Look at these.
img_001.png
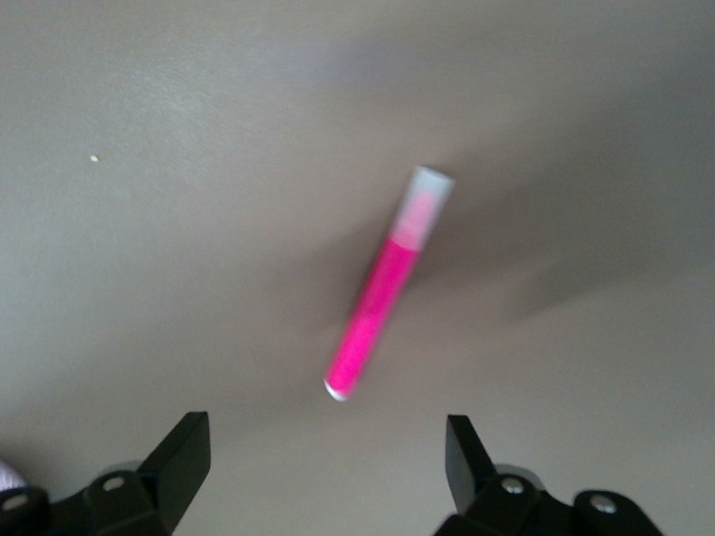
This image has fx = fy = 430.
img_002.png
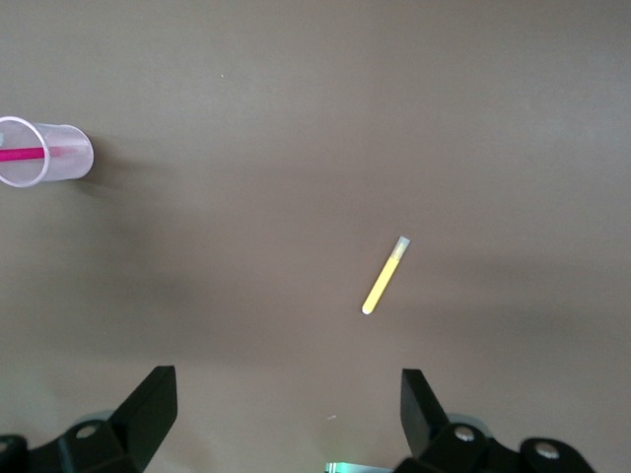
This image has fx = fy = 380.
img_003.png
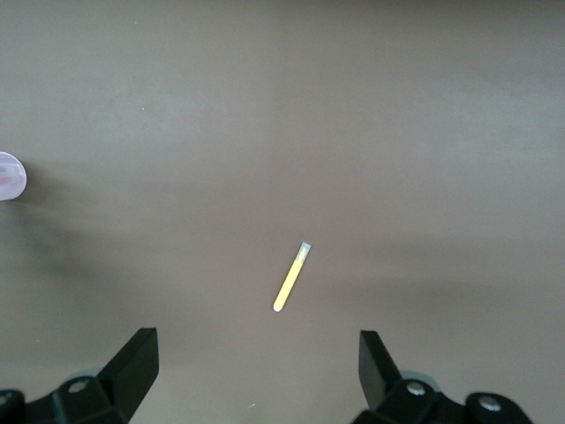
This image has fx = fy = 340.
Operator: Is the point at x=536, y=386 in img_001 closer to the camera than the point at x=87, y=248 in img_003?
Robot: yes
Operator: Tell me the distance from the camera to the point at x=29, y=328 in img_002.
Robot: 0.655 m
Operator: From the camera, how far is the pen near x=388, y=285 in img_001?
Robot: 0.213 m
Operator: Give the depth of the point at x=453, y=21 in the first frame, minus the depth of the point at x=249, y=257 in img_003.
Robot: -0.425 m
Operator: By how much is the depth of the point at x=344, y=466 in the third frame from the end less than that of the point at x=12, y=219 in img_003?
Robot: 0.319 m
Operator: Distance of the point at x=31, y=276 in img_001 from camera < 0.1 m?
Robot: no
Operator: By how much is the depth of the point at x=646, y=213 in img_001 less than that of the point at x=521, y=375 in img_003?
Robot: 0.424 m
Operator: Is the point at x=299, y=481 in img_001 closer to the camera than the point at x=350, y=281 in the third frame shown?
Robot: yes
